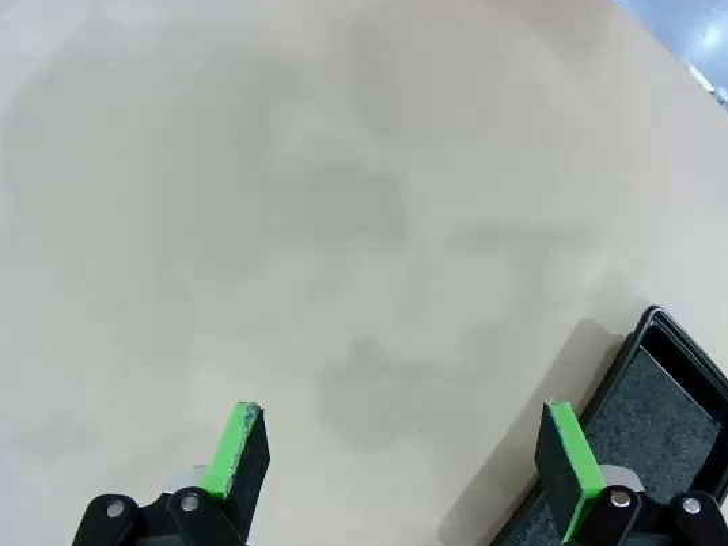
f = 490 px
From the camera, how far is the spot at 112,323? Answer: 24.1 cm
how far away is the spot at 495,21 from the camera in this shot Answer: 29.4 cm
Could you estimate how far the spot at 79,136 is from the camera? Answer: 25.1 cm
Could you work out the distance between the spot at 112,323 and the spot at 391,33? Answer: 23.9 cm
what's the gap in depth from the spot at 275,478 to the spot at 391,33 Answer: 4.2 cm
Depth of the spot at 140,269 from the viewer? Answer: 24.7 cm
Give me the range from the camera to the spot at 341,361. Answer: 25.3 cm
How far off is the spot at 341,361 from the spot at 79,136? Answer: 20.4 cm
